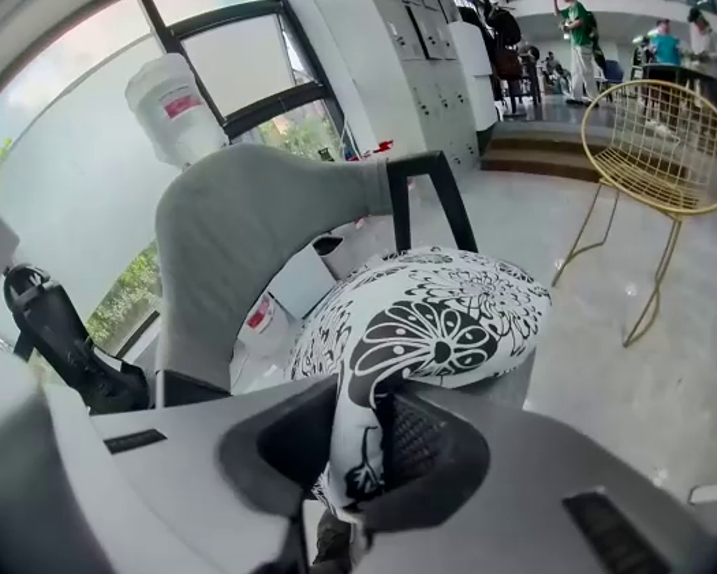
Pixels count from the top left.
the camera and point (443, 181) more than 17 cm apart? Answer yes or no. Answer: Yes
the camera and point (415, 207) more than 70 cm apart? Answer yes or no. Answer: Yes
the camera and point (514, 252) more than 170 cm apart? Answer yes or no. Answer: No
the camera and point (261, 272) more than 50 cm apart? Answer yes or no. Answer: No
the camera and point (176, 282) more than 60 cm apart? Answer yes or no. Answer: No
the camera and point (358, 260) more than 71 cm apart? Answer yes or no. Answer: Yes
